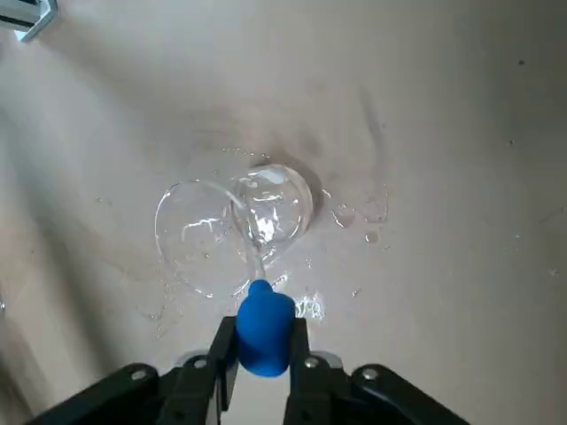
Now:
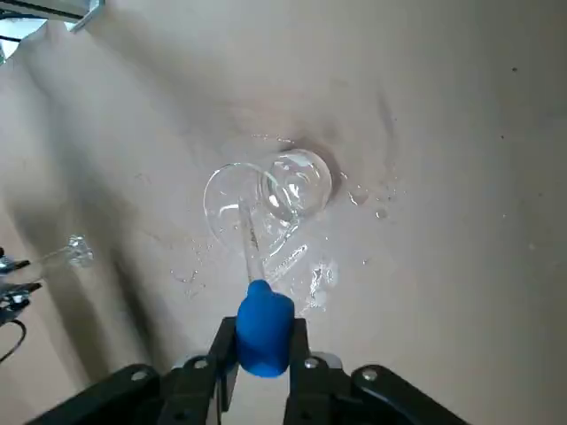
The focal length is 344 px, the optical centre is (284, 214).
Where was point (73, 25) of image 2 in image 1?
[23, 33]
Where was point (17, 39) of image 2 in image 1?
out of view
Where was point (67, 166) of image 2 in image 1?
[23, 191]
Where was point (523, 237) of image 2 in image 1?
[540, 261]
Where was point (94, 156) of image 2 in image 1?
[51, 178]
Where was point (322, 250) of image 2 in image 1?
[304, 280]
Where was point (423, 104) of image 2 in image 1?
[415, 107]
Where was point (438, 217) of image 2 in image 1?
[437, 239]
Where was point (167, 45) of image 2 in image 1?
[126, 53]
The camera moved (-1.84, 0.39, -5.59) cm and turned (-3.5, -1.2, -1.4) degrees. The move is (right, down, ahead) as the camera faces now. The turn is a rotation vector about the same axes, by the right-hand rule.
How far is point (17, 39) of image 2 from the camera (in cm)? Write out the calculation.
In image 1: out of view, so can't triangulate
Depth by eye ≈ 55.9 cm
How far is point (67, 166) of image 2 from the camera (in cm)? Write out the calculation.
In image 1: (23, 191)
Lens distortion: small
With the camera's turn undone = (23, 191) rotated by (3.5, 1.2, 1.4) degrees = (33, 164)
Disparity in x = 33 - 67 = -34 px
Pixels from centre = 33 - 284 = -251 px
Depth = (focal length × move right - pixels from centre × move ahead) / disparity = (344 × (-1.84) - (-251) × (-5.59)) / (-34) = (-632.96 - 1403.09) / (-34) = -2036.05 / (-34) = 59.9 cm
